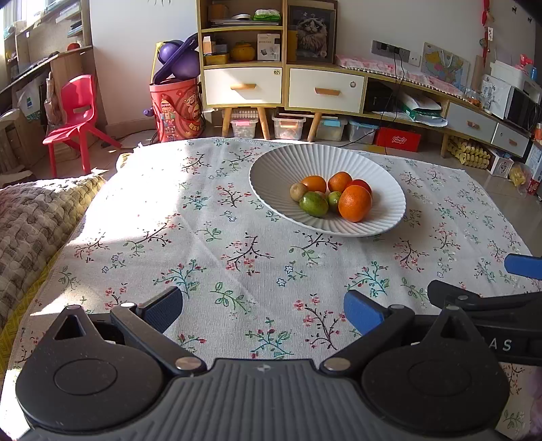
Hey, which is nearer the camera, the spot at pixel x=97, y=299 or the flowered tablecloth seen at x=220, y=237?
spot at pixel x=97, y=299
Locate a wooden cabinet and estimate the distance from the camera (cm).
x=277, y=84, 102.1 centimeters
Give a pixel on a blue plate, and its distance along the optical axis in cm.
Not in frame
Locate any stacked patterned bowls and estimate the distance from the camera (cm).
Not in this picture
